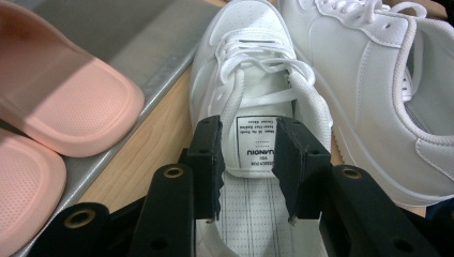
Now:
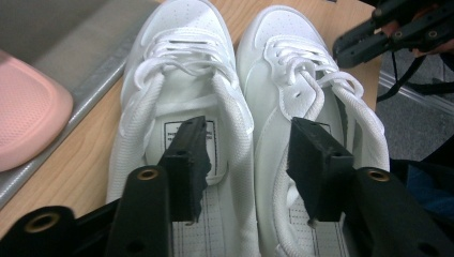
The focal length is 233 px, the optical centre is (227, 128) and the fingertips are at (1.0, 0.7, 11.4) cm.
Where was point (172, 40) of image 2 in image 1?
[242, 39]
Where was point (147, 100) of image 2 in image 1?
[237, 93]
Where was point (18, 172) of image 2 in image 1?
[100, 158]
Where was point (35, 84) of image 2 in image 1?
[115, 80]
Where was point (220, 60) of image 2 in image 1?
[291, 58]
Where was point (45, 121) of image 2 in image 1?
[124, 113]
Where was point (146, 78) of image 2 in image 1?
[229, 74]
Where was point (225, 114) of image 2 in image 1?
[308, 107]
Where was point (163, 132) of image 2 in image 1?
[235, 125]
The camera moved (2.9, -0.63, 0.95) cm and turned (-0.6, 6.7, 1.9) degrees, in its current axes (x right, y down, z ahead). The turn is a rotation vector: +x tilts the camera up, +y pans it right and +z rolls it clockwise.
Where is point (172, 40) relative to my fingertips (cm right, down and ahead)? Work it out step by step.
Match in image 1: (242, 39)
Lens distortion: small
With the camera's turn undone = (242, 39) rotated by (0.6, -6.7, -1.9) degrees = (212, 36)
Parallax in x = 212 - 172 = 40 px
Pixels from centre = 212 - 227 = -15 px
Depth = (focal length * move right - pixels from centre * move ahead) / parallax = (233 * 2.9 - (-15) * 0.95) / 40 = (675.7 - (-14.25)) / 40 = 689.95 / 40 = 17.2 cm
Right of the camera = (x - centre x) * depth / focal length = (172 - 227) * 17.2 / 233 = -4.1 cm
Down from the camera = (y - centre y) * depth / focal length = (40 - 128) * 17.2 / 233 = -6.5 cm
From the fingertips = (right, down, depth) - fingertips = (-4.1, -6.5, 17.2) - (1.0, 0.7, 11.4) = (-5.1, -7.2, 5.8) cm
Between the fingers? no
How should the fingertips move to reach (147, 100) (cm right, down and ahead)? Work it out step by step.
Match in image 1: (237, 93)
Lens distortion: small
With the camera's turn undone = (237, 93) rotated by (0.6, -6.7, -1.9) degrees = (209, 91)
Parallax in x = 209 - 147 = 62 px
Pixels from centre = 209 - 227 = -18 px
Depth = (focal length * move right - pixels from centre * move ahead) / parallax = (233 * 2.9 - (-18) * 0.95) / 62 = (675.7 - (-17.1)) / 62 = 692.8 / 62 = 11.2 cm
Right of the camera = (x - centre x) * depth / focal length = (147 - 227) * 11.2 / 233 = -3.8 cm
Down from the camera = (y - centre y) * depth / focal length = (100 - 128) * 11.2 / 233 = -1.3 cm
From the fingertips = (right, down, depth) - fingertips = (-3.8, -1.3, 11.2) - (1.0, 0.7, 11.4) = (-4.8, -2.0, -0.2) cm
Between the fingers? no
